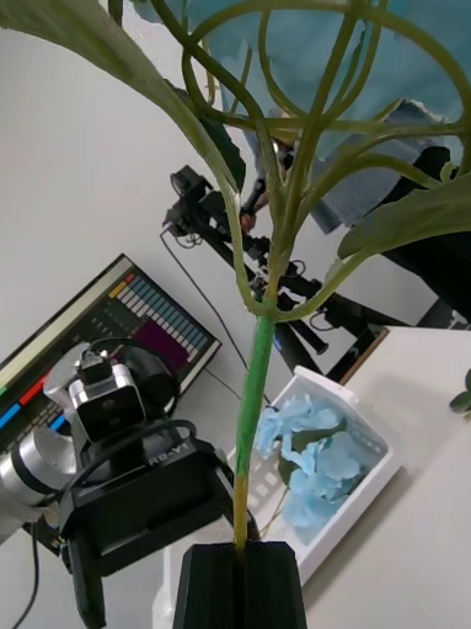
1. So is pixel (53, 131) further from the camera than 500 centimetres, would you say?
No
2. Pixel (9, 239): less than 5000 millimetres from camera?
Yes
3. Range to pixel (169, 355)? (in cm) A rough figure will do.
217 centimetres
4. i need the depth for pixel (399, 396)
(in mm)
757 millimetres
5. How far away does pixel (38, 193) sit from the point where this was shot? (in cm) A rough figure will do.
217 centimetres
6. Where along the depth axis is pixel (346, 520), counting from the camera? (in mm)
589 millimetres
